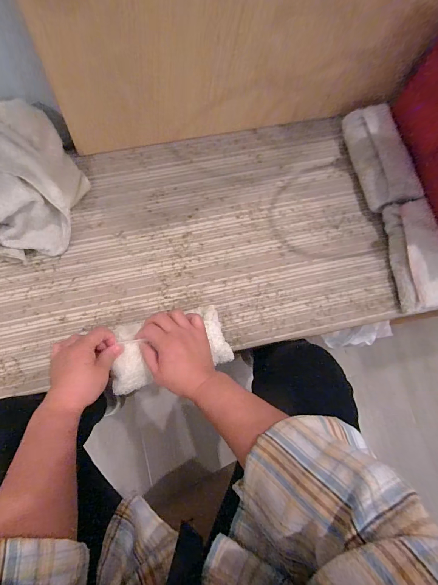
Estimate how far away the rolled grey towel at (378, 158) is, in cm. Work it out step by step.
Opposite edges: (363, 108), (398, 203)
Physical size ≈ 17.2 cm
Apparent size = √((398 − 363)² + (203 − 108)²) = 101 px
Focal length ≈ 290 px
Depth = focal length × physical size ÷ apparent size = 290 × 17.2 ÷ 101 = 49.4 cm
